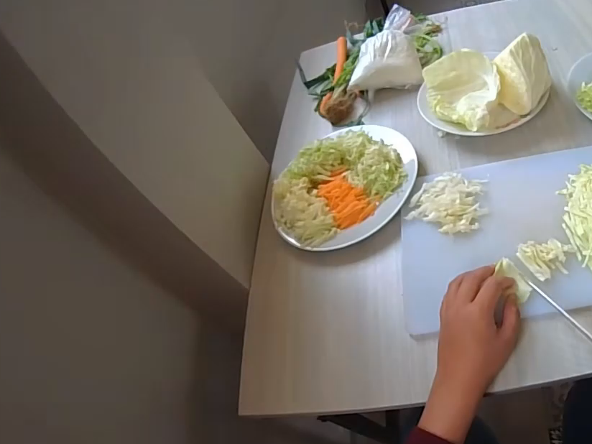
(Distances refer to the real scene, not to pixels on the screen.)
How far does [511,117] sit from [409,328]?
1.156 ft

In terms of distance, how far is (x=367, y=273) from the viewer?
1.820ft

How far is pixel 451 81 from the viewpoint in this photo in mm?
639

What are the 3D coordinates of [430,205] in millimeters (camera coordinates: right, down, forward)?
(170, -21, 541)

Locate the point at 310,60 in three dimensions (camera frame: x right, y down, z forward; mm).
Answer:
(16, -361, 958)

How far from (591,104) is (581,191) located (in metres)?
0.160

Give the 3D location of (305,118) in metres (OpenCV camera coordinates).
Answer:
(0.012, -0.191, 0.815)

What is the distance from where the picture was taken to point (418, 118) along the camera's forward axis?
676 millimetres

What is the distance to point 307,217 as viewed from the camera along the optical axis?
0.613 meters

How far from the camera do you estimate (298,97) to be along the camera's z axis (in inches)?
34.25

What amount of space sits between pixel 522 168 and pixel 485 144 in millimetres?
84

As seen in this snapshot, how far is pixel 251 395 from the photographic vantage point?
1.789ft

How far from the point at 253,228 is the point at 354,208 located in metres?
0.185

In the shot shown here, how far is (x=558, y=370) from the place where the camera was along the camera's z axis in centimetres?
37.0

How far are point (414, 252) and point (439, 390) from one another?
188mm

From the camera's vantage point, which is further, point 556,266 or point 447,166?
point 447,166

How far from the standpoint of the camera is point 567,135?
529 mm

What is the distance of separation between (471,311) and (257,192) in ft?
1.433

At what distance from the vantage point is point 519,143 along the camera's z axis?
56.8 centimetres
